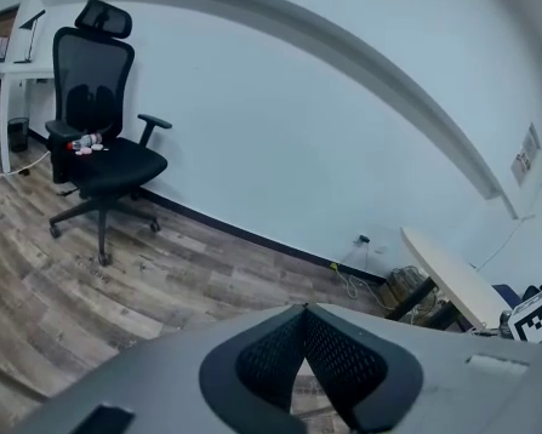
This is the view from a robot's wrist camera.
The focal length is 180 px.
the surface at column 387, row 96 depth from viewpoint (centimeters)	86.7
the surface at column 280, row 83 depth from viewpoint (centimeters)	91.5
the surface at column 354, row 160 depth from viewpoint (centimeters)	109.3
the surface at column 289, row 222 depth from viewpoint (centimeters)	135.9
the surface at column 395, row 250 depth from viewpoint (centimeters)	143.7
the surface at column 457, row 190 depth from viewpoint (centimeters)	109.4
